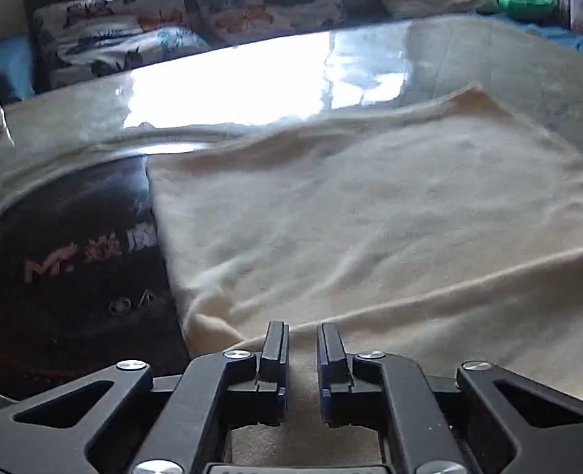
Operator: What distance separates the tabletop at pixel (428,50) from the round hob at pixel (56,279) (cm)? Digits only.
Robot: 48.1
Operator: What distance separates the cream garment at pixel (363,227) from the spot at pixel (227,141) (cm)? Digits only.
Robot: 15.2
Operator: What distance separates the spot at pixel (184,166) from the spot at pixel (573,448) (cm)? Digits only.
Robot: 30.7
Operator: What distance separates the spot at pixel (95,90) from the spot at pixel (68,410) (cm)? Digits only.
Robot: 50.1
